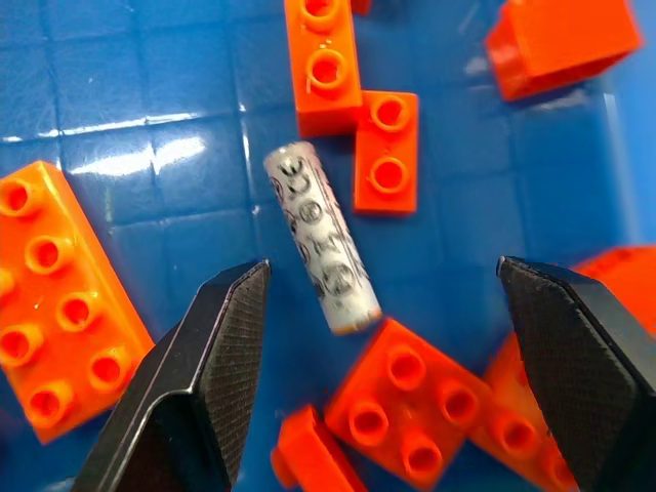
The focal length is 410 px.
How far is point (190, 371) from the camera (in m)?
0.060
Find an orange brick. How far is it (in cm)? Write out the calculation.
Location: (320, 25)
Edge pixels: (291, 69), (357, 61)
Size in the image = √((357 − 291)² + (69 − 61)²) = 66 px
Physical size ≈ 1.6 cm
Distance from the camera = focal length × physical size ÷ size in the image = 410 × 1.6 ÷ 66 = 9.9 cm
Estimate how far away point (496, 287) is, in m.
0.112
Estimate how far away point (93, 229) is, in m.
0.110
